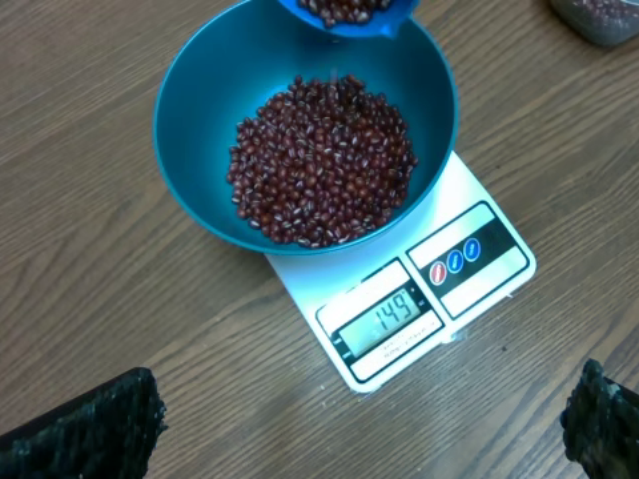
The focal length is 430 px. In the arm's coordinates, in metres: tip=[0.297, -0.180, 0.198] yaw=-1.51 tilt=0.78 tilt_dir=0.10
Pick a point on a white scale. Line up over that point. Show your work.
White scale: at (389, 293)
Where the gripper would land: (379, 387)
Gap right in the picture ≈ 0.007 m
Gap up in the picture ≈ 0.060 m
Picture right, in the arm's axes = (cos(yaw), sin(yaw)) = (cos(-1.51), sin(-1.51)) = (0.061, -0.998)
Picture up, in the arm's axes = (-sin(yaw), cos(yaw)) = (0.998, 0.061)
Move = gap right × picture right + gap up × picture up = 0.007 × (0.061, -0.998) + 0.060 × (0.998, 0.061) = (0.060, -0.003) m
New position = tip + move = (0.297, -0.180) + (0.060, -0.003) = (0.357, -0.183) m
Distance to move = √(0.060² + (-0.003)²) = 0.060 m
Lined up before the move (within 0.02 m)? 0.060 ≥ 0.02, so no
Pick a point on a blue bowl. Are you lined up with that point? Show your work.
Blue bowl: at (256, 47)
Where the gripper would land: (379, 387)
Gap right in the picture ≈ -0.081 m
Gap up in the picture ≈ 0.210 m
Picture right, in the arm's axes = (cos(yaw), sin(yaw)) = (cos(-1.51), sin(-1.51)) = (0.061, -0.998)
Picture up, in the arm's axes = (-sin(yaw), cos(yaw)) = (0.998, 0.061)
Move = gap right × picture right + gap up × picture up = -0.081 × (0.061, -0.998) + 0.210 × (0.998, 0.061) = (0.205, 0.094) m
New position = tip + move = (0.297, -0.180) + (0.205, 0.094) = (0.502, -0.086) m
Distance to move = √(0.205² + 0.094²) = 0.226 m
Lined up (within 0.02 m)? 0.226 ≥ 0.02, so no
